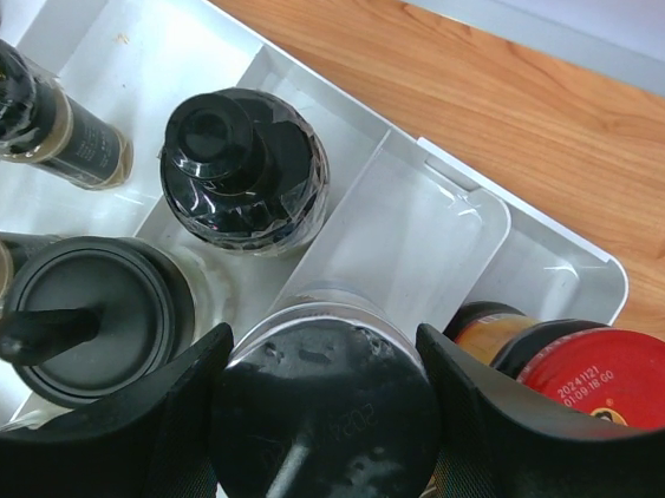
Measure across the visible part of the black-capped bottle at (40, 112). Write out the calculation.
Actual size ≈ 3.8 cm
Edges: (22, 162), (53, 78)
Apparent size = √((53 - 22)² + (162 - 78)²) = 90 px
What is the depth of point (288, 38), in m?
0.270
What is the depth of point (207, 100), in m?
0.126
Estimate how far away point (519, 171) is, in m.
0.274
